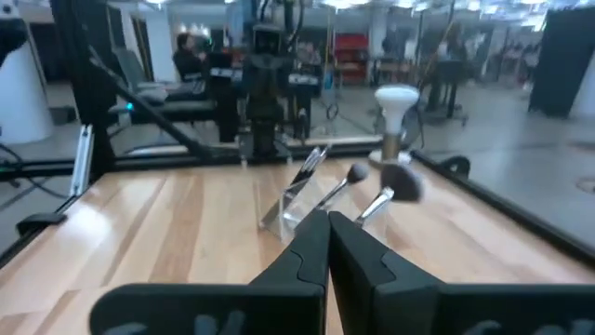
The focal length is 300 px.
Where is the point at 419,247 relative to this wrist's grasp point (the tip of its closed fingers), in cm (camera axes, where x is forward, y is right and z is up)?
(30.4, 15.6, -9.0)

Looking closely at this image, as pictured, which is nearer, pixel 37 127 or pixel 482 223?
pixel 482 223

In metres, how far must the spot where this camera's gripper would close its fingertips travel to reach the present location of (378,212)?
0.270

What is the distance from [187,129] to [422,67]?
164.78 inches

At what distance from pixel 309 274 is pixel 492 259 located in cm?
42.4

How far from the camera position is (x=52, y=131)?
3522mm

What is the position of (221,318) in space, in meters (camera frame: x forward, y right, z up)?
(0.037, -0.009, -0.018)

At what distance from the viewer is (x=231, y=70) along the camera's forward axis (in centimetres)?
47.5

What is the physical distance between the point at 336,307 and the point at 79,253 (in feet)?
1.126

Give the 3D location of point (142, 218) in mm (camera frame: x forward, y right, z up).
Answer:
(486, -252, -79)

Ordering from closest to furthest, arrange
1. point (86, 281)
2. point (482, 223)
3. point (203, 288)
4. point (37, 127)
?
point (203, 288) < point (86, 281) < point (482, 223) < point (37, 127)

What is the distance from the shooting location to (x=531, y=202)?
2.278 meters

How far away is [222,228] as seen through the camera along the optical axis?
0.457 meters

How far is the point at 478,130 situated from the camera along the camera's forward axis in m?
4.068

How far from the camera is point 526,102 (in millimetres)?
4409

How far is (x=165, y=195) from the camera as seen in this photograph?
0.557 metres

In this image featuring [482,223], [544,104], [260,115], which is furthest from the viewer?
[544,104]

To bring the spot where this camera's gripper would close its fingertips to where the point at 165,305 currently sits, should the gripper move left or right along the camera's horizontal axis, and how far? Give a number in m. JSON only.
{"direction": "left", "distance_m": 0.027}

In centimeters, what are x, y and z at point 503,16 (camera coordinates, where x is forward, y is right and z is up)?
(416.0, 285.1, 212.2)

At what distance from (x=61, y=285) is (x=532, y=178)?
10.946 ft

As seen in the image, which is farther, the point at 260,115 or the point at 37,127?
the point at 37,127

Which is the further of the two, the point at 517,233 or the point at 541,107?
the point at 541,107

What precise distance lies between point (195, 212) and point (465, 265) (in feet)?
1.326

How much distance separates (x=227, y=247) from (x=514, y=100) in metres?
5.361

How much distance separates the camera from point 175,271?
1.209 feet

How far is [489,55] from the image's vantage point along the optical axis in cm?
438.4

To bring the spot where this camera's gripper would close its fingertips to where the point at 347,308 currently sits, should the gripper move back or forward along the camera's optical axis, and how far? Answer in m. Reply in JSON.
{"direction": "back", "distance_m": 0.030}
